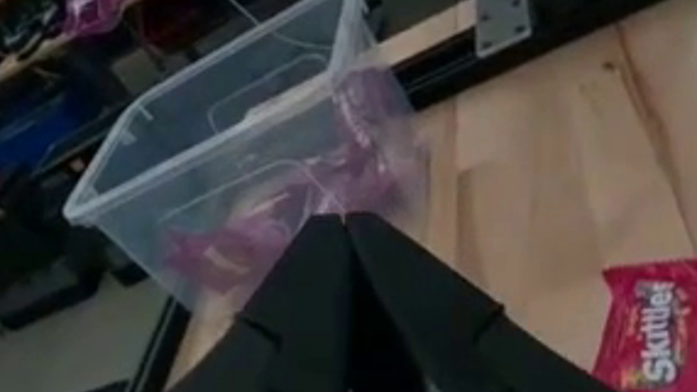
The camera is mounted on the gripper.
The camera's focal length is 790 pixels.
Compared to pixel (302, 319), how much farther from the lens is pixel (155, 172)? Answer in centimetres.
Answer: 47
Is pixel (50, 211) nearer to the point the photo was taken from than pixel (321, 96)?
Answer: no
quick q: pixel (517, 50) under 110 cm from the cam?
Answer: yes
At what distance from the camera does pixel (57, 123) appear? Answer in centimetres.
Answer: 313
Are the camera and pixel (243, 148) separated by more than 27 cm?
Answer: yes
